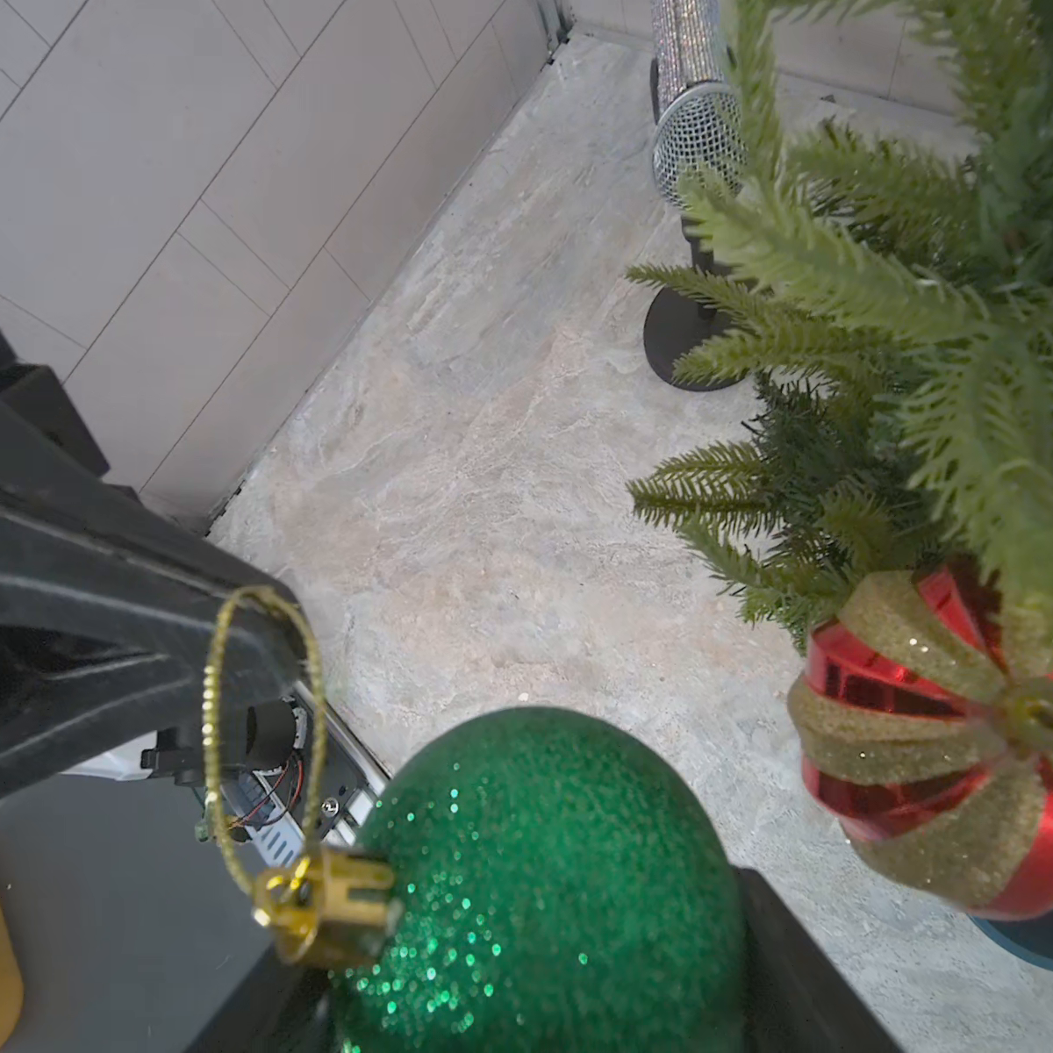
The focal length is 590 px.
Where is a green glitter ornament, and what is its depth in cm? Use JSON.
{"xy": [568, 937], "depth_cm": 6.4}
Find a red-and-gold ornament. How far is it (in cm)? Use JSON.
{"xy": [1000, 791], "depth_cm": 11.0}
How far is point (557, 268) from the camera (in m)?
0.62
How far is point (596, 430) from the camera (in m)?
0.56
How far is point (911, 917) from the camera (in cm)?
38.3
